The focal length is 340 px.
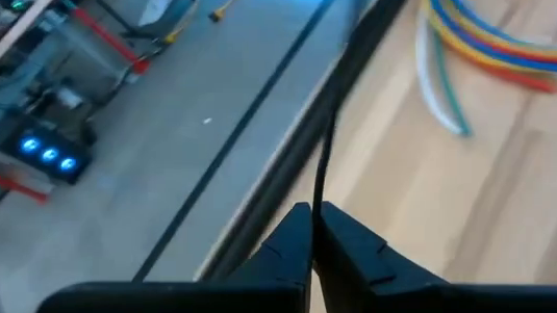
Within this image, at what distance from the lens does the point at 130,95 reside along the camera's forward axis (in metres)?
2.67

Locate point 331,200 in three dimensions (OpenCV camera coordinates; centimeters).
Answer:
(4.4, 3.6, 27.6)

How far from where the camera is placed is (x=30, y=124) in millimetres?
2137

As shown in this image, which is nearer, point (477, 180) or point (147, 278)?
point (477, 180)

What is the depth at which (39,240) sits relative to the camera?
2178 millimetres

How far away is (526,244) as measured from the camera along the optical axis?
0.19 metres

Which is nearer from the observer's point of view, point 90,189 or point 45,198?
point 90,189

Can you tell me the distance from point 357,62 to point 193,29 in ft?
8.71

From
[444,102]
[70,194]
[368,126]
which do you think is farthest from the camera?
[70,194]

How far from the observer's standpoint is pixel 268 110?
1696mm

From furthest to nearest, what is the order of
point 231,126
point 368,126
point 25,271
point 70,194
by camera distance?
point 70,194 → point 25,271 → point 231,126 → point 368,126

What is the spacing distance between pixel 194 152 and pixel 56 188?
4.470ft

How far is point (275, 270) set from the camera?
0.206 ft

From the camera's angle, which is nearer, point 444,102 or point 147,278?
point 444,102

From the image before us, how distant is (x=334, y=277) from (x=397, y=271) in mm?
22

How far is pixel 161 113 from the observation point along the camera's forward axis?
2.24 m

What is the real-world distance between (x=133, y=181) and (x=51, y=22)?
1481 mm

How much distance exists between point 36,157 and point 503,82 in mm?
2518

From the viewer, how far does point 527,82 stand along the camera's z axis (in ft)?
0.80

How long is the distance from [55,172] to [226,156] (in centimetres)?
132.1

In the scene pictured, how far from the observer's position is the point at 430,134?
0.862 ft

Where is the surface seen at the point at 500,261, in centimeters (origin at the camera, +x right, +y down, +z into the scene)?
(13.1, 6.2, 19.4)

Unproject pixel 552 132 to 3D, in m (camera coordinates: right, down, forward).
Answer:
(0.180, -0.016, 0.219)
